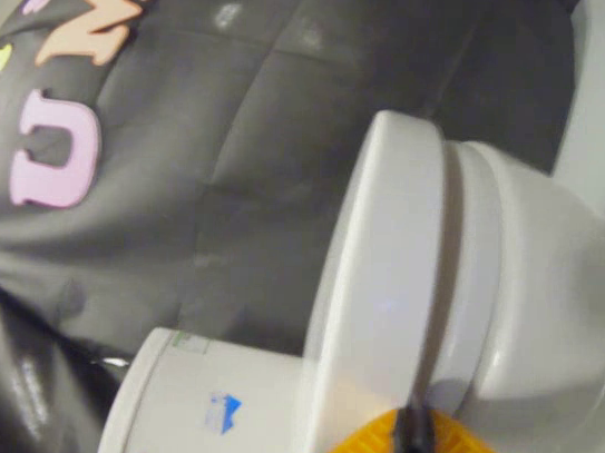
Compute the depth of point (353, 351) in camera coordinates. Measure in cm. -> 13 cm
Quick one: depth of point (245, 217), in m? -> 0.75 m
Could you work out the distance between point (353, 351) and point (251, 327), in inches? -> 29 in
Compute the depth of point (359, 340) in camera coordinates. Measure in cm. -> 13 cm
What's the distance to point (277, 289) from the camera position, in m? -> 0.78 m
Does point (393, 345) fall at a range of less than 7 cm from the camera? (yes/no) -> no
